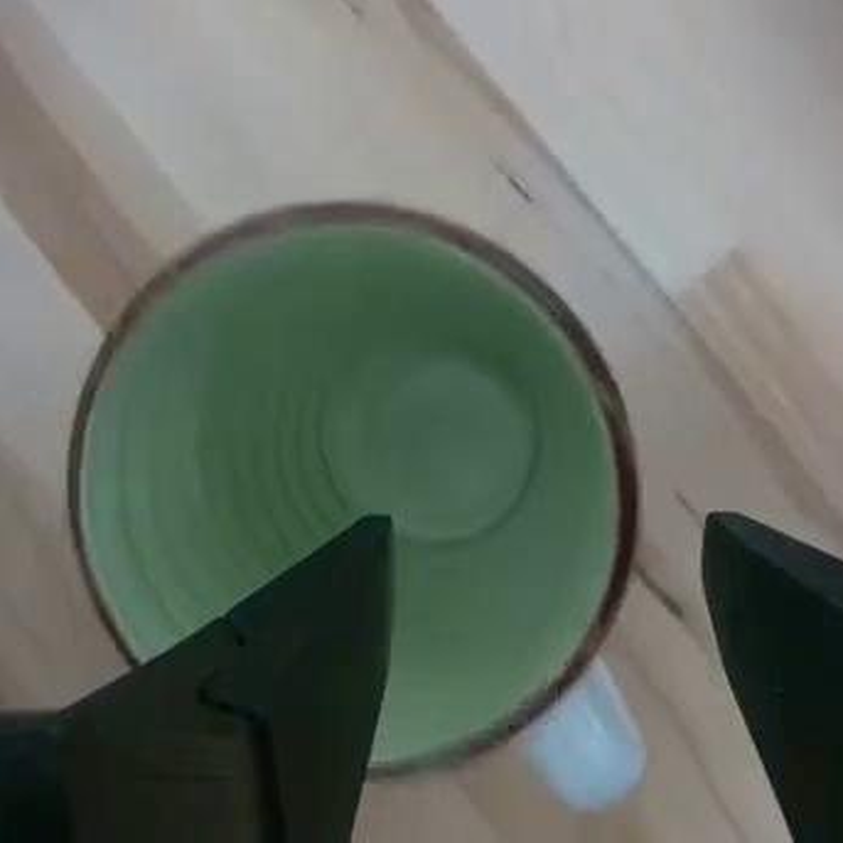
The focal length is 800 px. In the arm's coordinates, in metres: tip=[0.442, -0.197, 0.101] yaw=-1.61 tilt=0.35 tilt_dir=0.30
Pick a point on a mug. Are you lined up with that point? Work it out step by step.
Mug: at (347, 374)
Going straight down, the gripper lands at: (558, 464)
Offset right in the image ≈ -0.054 m
Offset up in the image ≈ 0.024 m
Image right, in the arm's axes = (cos(yaw), sin(yaw)) = (cos(-1.61), sin(-1.61)) = (-0.039, -0.999)
Image up, in the arm's axes = (-sin(yaw), cos(yaw)) = (0.999, -0.039)
Move = offset right × image right + offset up × image up = -0.054 × (-0.039, -0.999) + 0.024 × (0.999, -0.039) = (0.026, 0.053) m
New position = tip + move = (0.442, -0.197) + (0.026, 0.053) = (0.468, -0.144) m
Length of the move = √(0.026² + 0.053²) = 0.059 m
Lined up (within 0.02 m)? 0.059 ≥ 0.02, so no
